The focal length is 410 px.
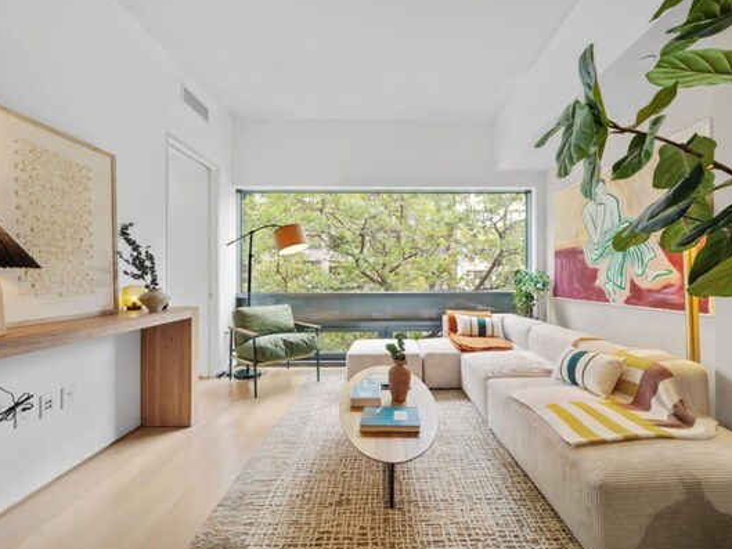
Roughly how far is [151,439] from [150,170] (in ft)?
6.65

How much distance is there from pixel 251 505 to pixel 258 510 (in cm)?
7

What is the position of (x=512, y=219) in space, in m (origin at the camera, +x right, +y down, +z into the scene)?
(1.90, -0.71, 5.20)

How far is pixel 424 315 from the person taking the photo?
511 cm

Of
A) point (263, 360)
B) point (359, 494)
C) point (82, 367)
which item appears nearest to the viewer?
point (359, 494)

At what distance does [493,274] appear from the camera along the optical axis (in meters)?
5.18

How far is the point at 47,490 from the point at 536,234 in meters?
4.95

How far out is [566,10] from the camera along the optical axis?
2.86m

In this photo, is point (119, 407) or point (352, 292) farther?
point (352, 292)

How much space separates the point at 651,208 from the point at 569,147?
0.77ft

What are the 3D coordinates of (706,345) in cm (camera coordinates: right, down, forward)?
(196, 41, 225)

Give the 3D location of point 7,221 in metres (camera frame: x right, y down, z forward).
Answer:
(-1.71, -0.25, 2.03)

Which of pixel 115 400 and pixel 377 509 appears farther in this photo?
pixel 115 400

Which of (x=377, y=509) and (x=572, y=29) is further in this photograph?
(x=572, y=29)

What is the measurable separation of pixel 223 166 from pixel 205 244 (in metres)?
0.91

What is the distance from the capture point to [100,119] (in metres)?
2.74

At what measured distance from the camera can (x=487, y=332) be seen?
4388mm

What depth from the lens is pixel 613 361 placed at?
2.38 meters

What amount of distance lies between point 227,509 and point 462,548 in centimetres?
113

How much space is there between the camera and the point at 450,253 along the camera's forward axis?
17.0ft

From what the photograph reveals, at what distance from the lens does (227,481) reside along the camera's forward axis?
229 centimetres

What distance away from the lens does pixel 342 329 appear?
5.12 m

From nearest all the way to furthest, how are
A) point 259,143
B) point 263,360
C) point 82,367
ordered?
point 82,367 → point 263,360 → point 259,143
